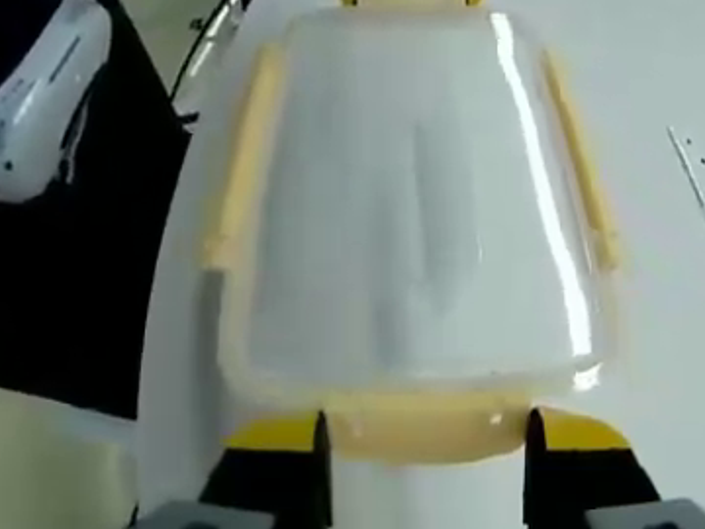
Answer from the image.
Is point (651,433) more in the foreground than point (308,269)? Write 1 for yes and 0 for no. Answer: 0
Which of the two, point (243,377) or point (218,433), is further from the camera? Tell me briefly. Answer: Point (218,433) is more distant.
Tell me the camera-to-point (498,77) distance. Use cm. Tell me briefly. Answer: Its depth is about 19.5 cm.
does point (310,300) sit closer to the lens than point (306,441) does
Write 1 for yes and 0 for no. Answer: 0
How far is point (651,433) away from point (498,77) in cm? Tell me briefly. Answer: My estimate is 29.9 cm.
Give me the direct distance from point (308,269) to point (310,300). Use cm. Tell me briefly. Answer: About 1.3 cm, straight-line.
